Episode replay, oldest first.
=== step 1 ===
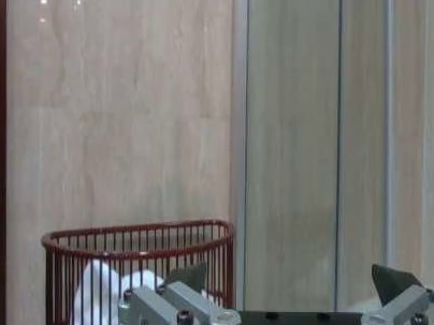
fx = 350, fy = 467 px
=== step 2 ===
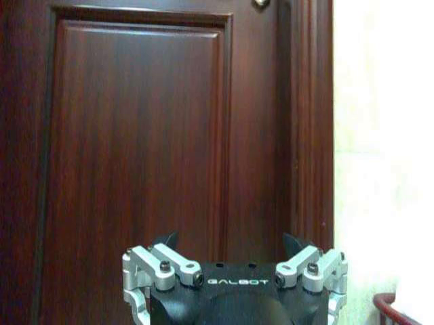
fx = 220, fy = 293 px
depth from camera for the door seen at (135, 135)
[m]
0.524
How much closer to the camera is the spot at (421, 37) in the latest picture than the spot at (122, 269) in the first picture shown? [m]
0.199
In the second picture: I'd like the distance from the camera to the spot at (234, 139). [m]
0.531
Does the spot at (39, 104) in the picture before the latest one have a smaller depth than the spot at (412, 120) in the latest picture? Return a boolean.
False
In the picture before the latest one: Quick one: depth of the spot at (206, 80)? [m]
0.942
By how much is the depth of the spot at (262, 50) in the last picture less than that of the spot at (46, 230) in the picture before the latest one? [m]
0.262
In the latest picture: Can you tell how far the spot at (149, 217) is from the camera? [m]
0.516
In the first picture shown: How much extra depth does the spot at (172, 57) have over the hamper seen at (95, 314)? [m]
0.232
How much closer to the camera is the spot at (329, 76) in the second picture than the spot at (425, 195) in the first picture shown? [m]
0.854
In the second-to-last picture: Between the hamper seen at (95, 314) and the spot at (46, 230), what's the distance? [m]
0.217
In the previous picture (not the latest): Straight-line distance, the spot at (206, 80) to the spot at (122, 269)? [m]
0.443
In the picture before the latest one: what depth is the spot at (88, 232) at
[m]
0.822
